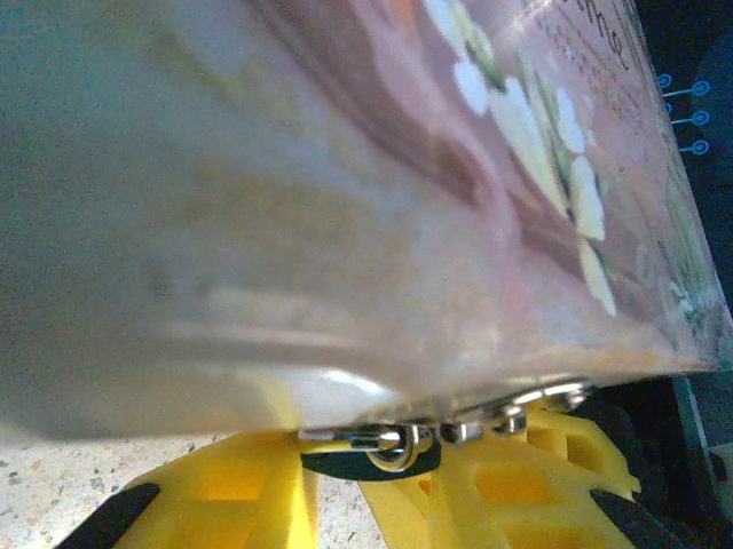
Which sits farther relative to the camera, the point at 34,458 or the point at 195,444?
the point at 195,444

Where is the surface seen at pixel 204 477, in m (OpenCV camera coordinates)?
(-0.024, 0.030, 0.066)

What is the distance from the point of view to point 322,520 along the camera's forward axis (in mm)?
209

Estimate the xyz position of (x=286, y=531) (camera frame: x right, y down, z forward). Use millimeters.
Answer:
(-10, 32, 54)

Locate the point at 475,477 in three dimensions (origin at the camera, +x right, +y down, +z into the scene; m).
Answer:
(0.017, 0.031, 0.068)

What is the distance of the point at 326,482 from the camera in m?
0.213

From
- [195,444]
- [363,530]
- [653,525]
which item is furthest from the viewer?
[363,530]

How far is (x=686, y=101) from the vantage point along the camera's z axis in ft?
1.858

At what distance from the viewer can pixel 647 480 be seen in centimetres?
12.0

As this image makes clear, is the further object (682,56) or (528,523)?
(682,56)

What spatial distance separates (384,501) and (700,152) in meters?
0.652

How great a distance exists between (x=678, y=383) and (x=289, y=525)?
13.2 centimetres

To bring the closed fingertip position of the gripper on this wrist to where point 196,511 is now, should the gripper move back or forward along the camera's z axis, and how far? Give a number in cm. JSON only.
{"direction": "back", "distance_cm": 3.6}

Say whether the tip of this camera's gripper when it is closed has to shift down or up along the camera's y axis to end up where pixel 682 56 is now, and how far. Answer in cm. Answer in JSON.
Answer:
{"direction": "up", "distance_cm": 31.3}

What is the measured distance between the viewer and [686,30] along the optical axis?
561 millimetres

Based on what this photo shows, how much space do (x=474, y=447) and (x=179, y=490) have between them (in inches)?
1.80

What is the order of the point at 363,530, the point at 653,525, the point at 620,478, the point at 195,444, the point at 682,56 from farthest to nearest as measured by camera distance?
the point at 682,56
the point at 363,530
the point at 195,444
the point at 620,478
the point at 653,525

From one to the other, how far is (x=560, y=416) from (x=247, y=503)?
0.295ft

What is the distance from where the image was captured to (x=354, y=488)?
0.228m

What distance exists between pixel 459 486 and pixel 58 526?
12.5 centimetres

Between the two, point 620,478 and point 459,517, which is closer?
point 459,517

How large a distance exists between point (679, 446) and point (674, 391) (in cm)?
1.6

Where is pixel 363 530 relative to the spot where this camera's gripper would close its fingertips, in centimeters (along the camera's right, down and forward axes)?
(-0.3, 10.2, 14.1)

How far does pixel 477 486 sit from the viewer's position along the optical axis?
0.069 metres

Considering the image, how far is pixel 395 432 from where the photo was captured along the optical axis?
6.8 centimetres

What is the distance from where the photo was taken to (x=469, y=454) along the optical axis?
0.072m

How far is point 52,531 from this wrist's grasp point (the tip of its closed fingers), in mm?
102
